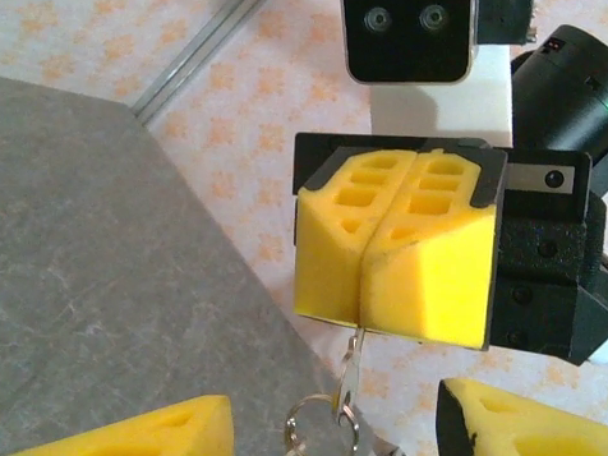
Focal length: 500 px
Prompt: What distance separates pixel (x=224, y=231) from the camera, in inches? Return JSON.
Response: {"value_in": 35.6}

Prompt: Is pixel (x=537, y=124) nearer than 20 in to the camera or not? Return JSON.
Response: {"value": true}

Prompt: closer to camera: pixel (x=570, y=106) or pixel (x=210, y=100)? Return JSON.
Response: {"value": "pixel (x=570, y=106)"}

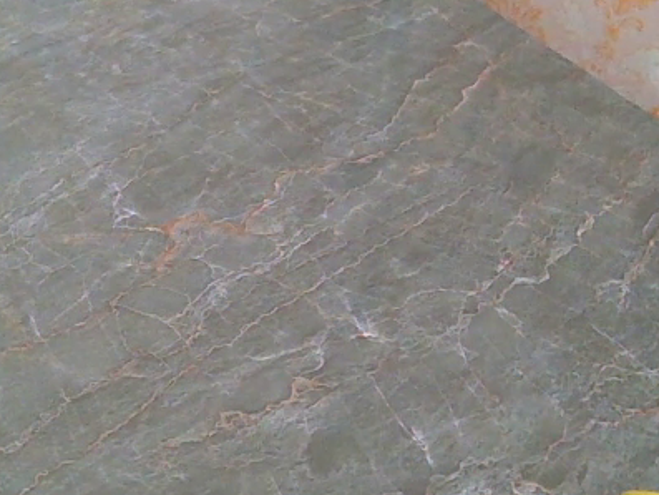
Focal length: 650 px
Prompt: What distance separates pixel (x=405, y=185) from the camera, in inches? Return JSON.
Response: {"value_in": 10.1}

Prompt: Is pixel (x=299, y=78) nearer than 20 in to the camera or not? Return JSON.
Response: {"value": true}

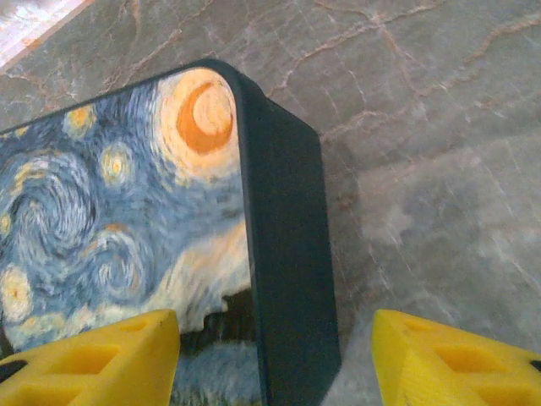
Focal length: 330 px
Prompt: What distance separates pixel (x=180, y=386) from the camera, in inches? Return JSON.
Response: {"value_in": 3.7}

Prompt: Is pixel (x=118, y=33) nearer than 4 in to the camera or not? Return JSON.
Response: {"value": false}

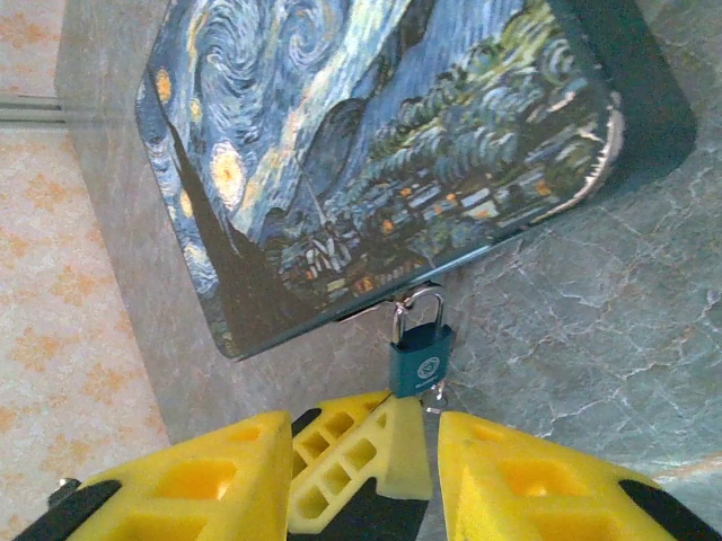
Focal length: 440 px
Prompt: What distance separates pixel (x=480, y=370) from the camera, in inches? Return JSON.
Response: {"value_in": 7.3}

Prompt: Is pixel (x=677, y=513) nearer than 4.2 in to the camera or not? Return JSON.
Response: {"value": true}

